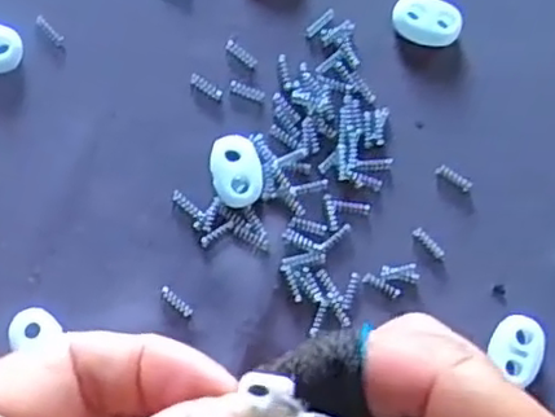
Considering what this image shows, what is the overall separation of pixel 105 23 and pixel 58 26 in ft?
0.05

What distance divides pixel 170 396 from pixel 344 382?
39 mm

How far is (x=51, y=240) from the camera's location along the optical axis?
0.24 meters

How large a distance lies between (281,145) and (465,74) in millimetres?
68

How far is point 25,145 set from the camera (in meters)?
0.24

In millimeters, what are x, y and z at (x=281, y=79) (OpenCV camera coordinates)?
(1, -42, 261)

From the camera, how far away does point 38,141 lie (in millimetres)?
245

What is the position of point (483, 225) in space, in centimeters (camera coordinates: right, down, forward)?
(6.5, 0.6, 26.2)

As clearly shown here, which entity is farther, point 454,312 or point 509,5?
point 509,5

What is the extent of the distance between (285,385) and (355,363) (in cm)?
1.6

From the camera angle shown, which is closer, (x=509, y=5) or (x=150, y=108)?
(x=150, y=108)

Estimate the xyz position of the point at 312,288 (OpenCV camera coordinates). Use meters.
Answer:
(0.011, 0.025, 0.247)

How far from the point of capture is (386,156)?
0.26 metres

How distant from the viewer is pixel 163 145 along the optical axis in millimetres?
250

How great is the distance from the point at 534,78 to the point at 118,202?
0.14 metres

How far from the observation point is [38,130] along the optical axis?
0.807 feet

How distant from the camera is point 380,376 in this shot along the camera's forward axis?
0.17m

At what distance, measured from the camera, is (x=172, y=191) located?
24.7cm

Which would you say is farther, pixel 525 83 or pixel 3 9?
pixel 525 83

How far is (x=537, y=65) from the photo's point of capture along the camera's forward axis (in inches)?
10.92
